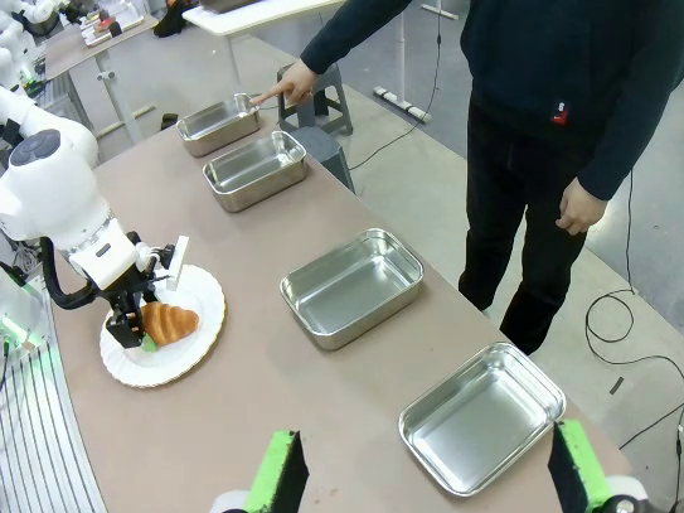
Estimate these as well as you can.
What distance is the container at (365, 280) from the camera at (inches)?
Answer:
About 27.0 in.
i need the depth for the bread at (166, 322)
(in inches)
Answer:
About 24.1 in.
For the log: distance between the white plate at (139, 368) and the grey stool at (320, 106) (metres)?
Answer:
About 2.180 m.
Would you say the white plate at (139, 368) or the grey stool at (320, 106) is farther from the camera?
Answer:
The grey stool.
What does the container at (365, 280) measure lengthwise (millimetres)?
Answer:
About 189 mm.
